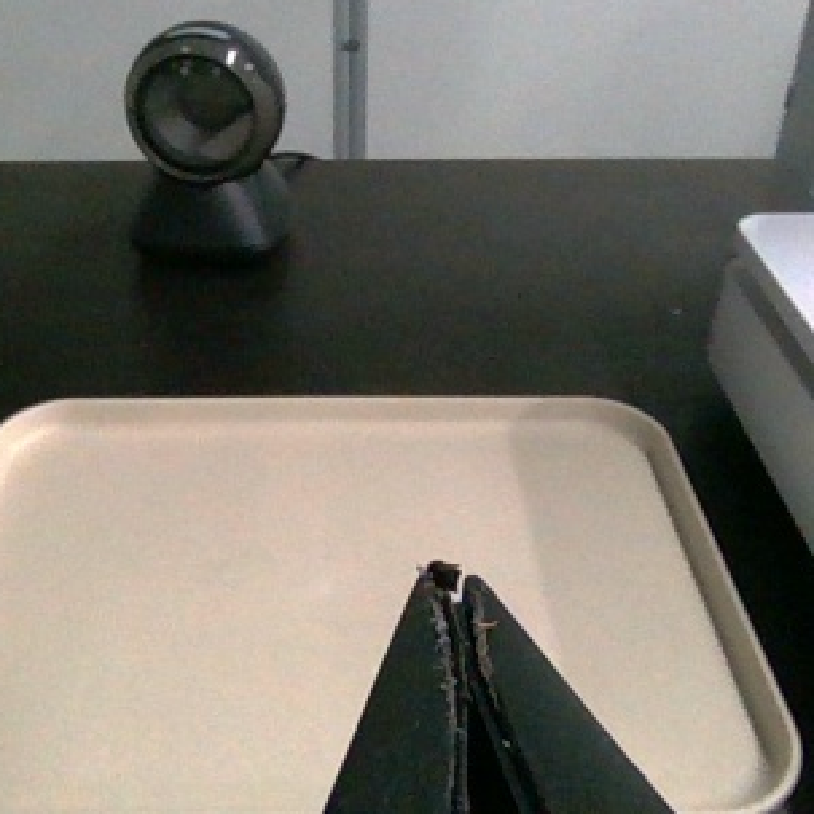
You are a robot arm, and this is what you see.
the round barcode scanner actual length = 13 cm
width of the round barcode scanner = 8 cm
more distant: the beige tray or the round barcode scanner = The round barcode scanner
